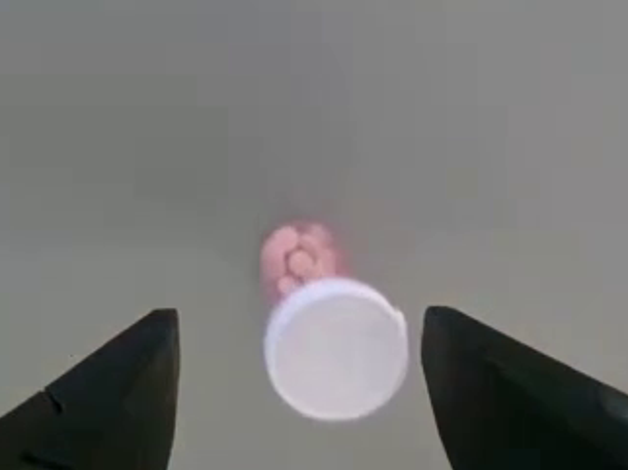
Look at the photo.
Input: how far is the hand from the white cap at the finger tips
Measure in centimeters. Round it. Format: JSON
Output: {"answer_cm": 1}
